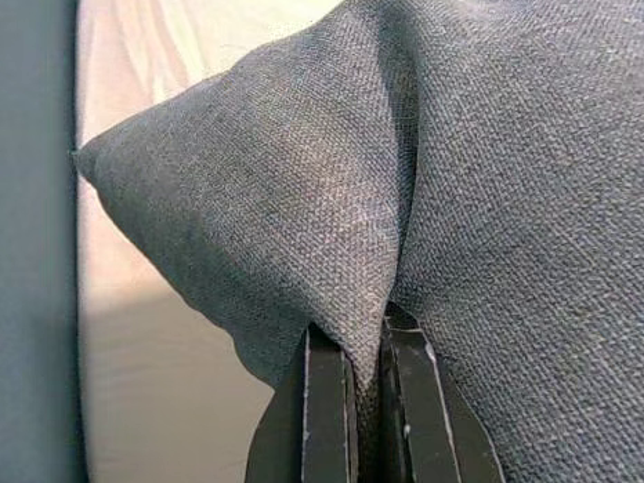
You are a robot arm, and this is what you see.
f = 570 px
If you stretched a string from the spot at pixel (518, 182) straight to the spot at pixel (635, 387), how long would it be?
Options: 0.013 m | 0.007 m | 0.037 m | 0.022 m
0.037 m
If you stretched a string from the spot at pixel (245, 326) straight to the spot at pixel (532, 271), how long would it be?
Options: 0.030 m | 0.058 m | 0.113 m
0.058 m
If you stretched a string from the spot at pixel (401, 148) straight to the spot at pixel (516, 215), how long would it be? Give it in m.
0.027 m
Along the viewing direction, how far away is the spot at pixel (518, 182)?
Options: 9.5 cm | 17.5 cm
9.5 cm
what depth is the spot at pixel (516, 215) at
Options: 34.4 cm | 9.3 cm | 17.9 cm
9.3 cm
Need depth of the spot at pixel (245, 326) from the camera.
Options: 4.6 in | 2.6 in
4.6 in
